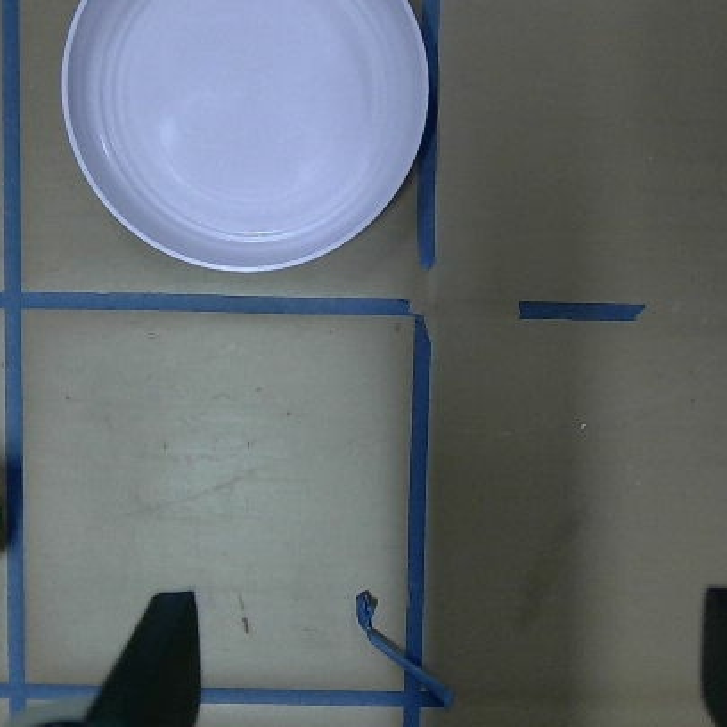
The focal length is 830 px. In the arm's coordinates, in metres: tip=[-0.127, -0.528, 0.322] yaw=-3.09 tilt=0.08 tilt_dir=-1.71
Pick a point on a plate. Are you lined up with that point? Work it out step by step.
Plate: pixel (246, 86)
Going straight down, the gripper lands at: (409, 381)
Gap right in the image ≈ -0.089 m
Gap up in the image ≈ 0.174 m
Image right, in the arm's axes = (cos(yaw), sin(yaw)) = (cos(-3.09), sin(-3.09)) = (-0.999, -0.052)
Image up, in the arm's axes = (-sin(yaw), cos(yaw)) = (0.052, -0.999)
Move = gap right × image right + gap up × image up = -0.089 × (-0.999, -0.052) + 0.174 × (0.052, -0.999) = (0.098, -0.169) m
Goal = tip + move = (-0.127, -0.528) + (0.098, -0.169) = (-0.029, -0.697) m
Distance to move = √(0.098² + (-0.169)²) = 0.195 m
Lined up (within 0.02 m)? 0.195 ≥ 0.02, so no
